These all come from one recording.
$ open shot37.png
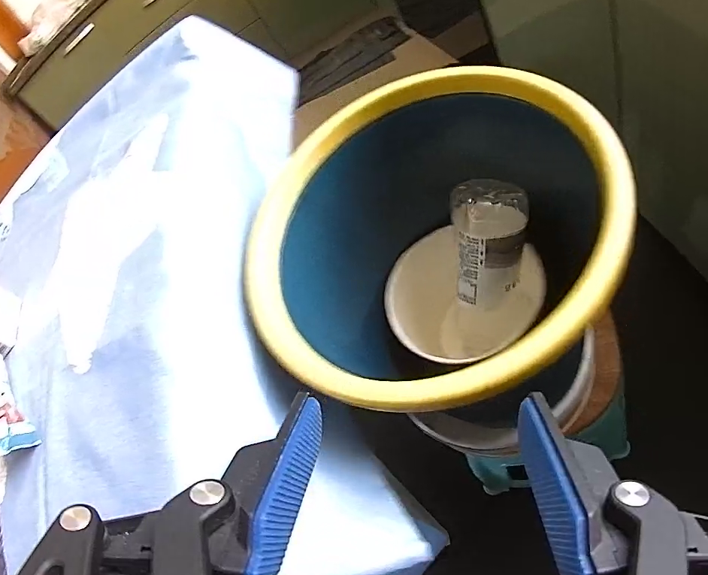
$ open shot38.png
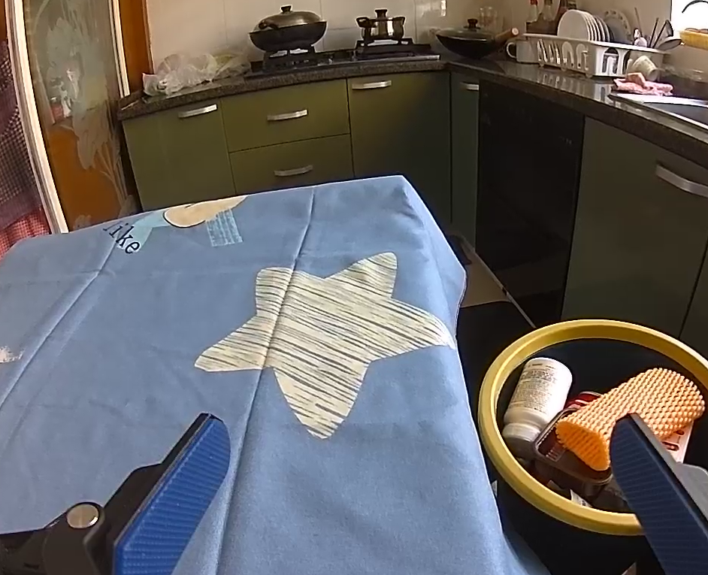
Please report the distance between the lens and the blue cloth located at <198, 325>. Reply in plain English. In this image, the depth of the blue cloth located at <198, 325> is roughly 40.3 cm.
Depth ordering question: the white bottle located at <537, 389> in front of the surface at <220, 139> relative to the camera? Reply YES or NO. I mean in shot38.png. YES
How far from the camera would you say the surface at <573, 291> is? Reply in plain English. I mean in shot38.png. The distance from the camera to the surface at <573, 291> is 105.0 cm.
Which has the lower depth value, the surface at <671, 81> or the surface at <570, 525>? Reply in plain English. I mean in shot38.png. Between the surface at <671, 81> and the surface at <570, 525>, the lens is nearest to the surface at <570, 525>.
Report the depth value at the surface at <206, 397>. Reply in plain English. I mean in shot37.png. From the lens, the surface at <206, 397> is about 21.9 cm away.
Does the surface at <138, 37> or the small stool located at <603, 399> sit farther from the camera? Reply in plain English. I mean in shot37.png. Comparing how far the surface at <138, 37> and the small stool located at <603, 399> are from the camera, the farther is the surface at <138, 37>.
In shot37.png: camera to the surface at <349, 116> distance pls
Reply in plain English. The surface at <349, 116> lies at roughly 31.9 cm from the camera.
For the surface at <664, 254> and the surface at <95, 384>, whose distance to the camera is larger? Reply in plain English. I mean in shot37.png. Between the surface at <664, 254> and the surface at <95, 384>, the greater distance from the camera belongs to the surface at <664, 254>.
